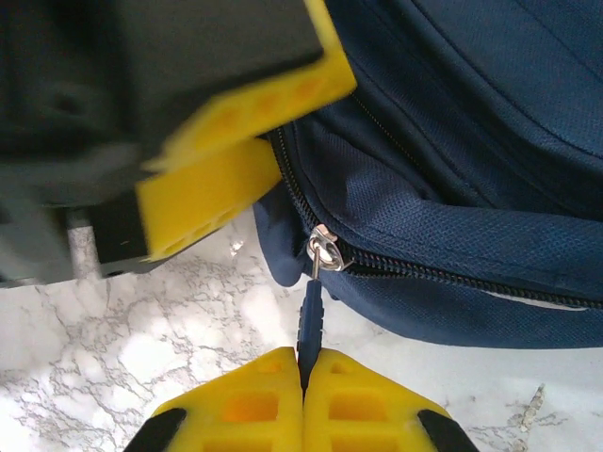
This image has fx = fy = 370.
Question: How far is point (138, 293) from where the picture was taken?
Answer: Approx. 0.214 metres.

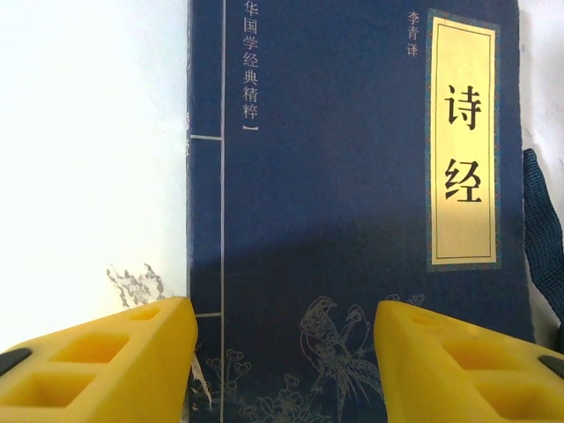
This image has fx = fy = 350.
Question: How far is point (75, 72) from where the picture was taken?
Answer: Approx. 0.092 metres.

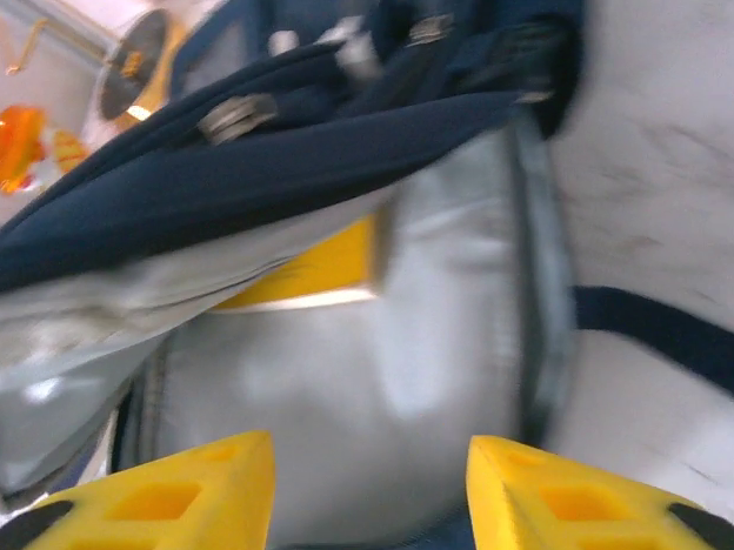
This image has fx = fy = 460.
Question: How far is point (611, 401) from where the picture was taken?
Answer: Approx. 0.200 metres.

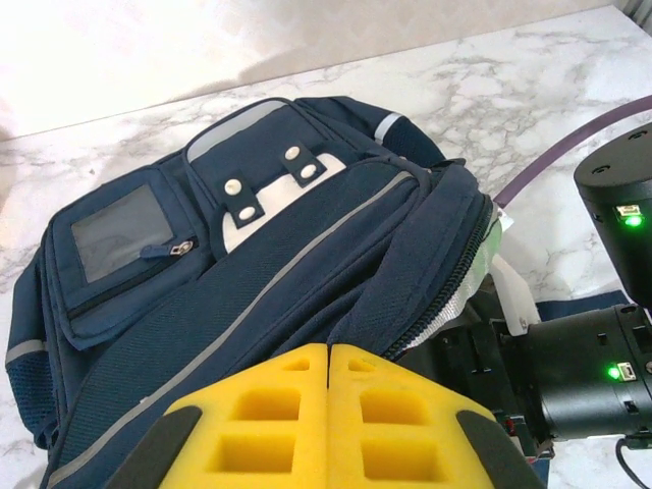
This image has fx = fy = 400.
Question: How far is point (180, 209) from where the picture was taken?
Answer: Approx. 0.359 metres.

